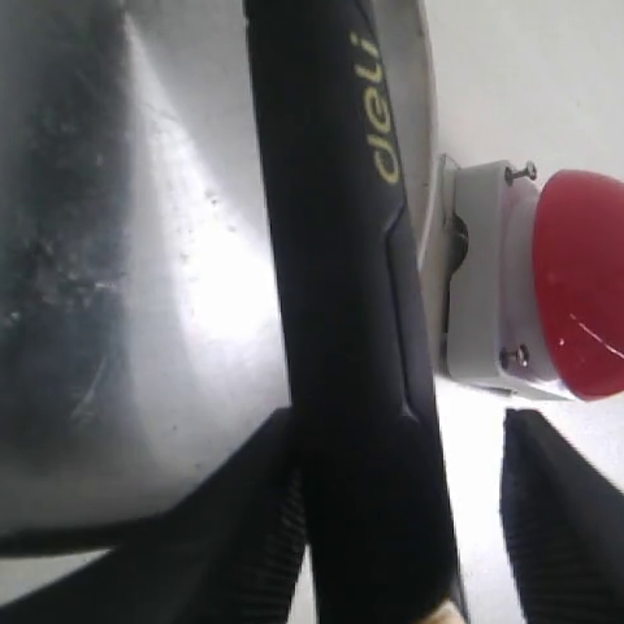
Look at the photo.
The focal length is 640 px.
Is the red button located at a straight-line distance greater than 300 mm from the gripper's fingertips? (Y/N) Answer: N
Can you tell me whether the black handle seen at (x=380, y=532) is more than 60 mm from the gripper's fingertips in a straight line? (Y/N) Answer: N
